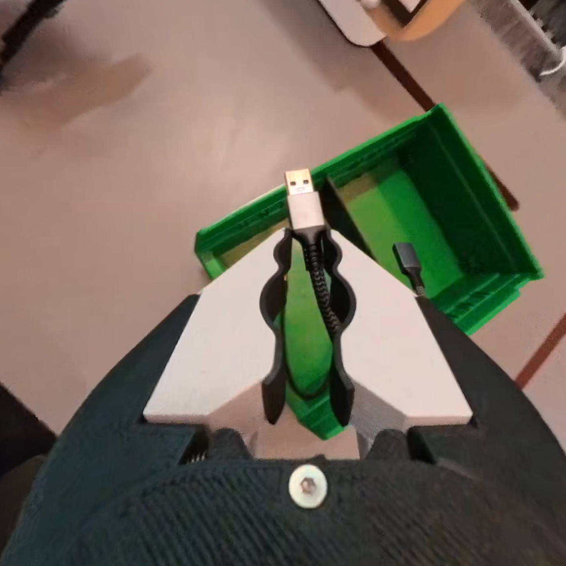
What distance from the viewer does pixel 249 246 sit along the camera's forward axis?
0.383 meters

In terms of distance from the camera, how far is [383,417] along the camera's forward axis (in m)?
0.067

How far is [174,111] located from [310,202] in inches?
12.50

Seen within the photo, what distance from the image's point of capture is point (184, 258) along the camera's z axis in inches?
14.80

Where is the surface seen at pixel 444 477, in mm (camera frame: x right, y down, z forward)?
(26, 30, 51)

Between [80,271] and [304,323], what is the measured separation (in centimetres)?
25.1

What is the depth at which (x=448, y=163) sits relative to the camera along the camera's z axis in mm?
338

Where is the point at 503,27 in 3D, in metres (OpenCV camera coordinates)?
(0.940, -1.093, 1.221)

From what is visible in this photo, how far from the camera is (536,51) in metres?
1.236

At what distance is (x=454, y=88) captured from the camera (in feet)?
1.366

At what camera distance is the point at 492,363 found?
0.236 ft

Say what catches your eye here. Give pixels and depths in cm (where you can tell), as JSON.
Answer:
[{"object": "black stand", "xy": [31, 14], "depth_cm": 34.8}, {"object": "green bin", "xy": [464, 176], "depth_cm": 33.1}, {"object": "braided black USB cable", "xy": [319, 280]}]

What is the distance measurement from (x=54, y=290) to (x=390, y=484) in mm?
402

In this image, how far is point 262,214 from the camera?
320 mm

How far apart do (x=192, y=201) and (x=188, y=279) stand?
90 mm
